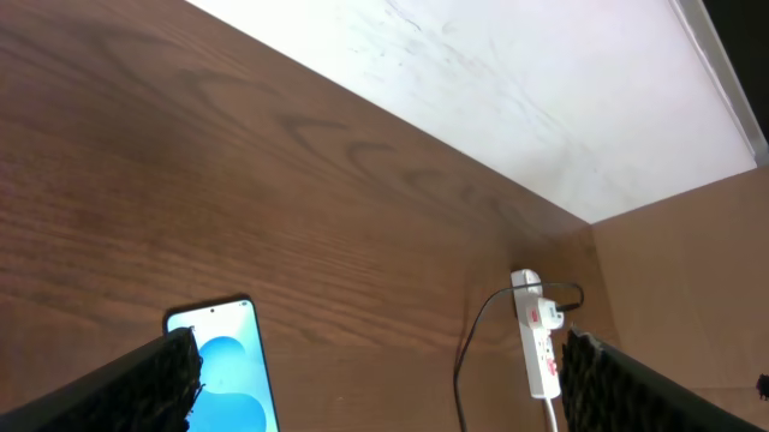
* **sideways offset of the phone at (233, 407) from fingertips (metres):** 0.12 to the left
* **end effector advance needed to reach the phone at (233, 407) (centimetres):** 14
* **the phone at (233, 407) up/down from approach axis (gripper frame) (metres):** 0.21 down
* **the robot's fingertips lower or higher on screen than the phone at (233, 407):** higher
